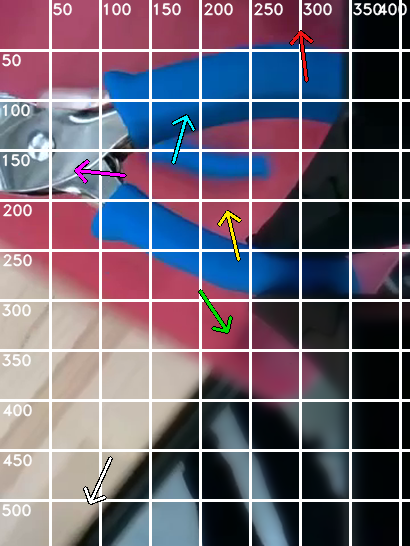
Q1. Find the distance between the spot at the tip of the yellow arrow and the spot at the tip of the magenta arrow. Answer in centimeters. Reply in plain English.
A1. Approximately 16.8 centimetres.

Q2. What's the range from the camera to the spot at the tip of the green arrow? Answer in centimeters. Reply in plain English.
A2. Somewhere near 26.9 centimetres.

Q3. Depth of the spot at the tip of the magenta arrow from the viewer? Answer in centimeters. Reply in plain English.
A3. Around 9.1 centimetres.

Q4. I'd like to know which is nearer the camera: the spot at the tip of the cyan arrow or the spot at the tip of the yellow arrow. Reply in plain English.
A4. The spot at the tip of the cyan arrow is nearer.

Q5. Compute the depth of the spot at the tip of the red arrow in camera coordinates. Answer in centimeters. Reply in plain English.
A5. I'd estimate 23.4 centimetres.

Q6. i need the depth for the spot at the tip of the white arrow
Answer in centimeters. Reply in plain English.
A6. Roughly 26.7 centimetres from the viewpoint.

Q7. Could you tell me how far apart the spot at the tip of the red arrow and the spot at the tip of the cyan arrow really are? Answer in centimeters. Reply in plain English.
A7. About 18.7 centimetres, straight-line.

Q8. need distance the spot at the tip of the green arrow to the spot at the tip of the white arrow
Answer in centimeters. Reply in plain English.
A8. 17.0 centimetres or so.

